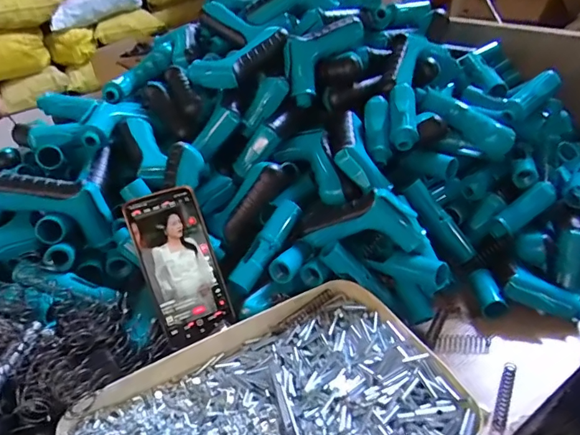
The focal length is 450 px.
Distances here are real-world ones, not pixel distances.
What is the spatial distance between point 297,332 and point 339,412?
106 mm

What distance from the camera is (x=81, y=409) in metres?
0.380

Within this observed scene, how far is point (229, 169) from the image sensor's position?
59.5cm

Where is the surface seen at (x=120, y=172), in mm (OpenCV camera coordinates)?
(-236, -63, 625)

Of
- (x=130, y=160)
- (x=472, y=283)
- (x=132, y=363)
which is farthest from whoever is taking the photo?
(x=130, y=160)

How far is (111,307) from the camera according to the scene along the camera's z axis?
0.454 metres

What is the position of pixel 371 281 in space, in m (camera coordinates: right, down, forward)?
(0.094, 0.074, 0.518)

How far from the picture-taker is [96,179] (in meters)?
0.565

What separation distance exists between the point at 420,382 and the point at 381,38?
50.7cm

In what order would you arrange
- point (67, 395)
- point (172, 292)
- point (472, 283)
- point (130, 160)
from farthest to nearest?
point (130, 160)
point (472, 283)
point (172, 292)
point (67, 395)

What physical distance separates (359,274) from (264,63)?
12.40 inches

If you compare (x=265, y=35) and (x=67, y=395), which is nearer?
(x=67, y=395)

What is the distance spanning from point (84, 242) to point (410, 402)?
1.332 ft

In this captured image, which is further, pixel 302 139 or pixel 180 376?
pixel 302 139

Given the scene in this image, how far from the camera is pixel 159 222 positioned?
488mm

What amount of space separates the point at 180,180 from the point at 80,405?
251mm

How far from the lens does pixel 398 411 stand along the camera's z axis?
0.396m

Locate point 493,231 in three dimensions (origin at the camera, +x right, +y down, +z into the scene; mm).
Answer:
(259, 18, 572)

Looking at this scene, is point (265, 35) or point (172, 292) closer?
point (172, 292)

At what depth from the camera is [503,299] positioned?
20.31 inches

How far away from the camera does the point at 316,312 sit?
51.0 centimetres

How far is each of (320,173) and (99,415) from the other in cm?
35.3

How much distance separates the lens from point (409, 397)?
40.6 centimetres
